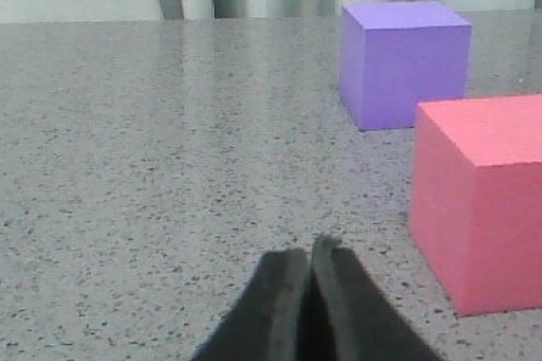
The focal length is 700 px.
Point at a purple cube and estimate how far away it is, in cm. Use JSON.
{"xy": [404, 61], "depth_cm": 38.9}
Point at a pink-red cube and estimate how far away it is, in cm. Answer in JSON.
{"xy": [524, 199], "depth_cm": 23.5}
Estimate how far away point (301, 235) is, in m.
0.299
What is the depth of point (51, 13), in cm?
61.9
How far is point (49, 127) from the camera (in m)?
0.406
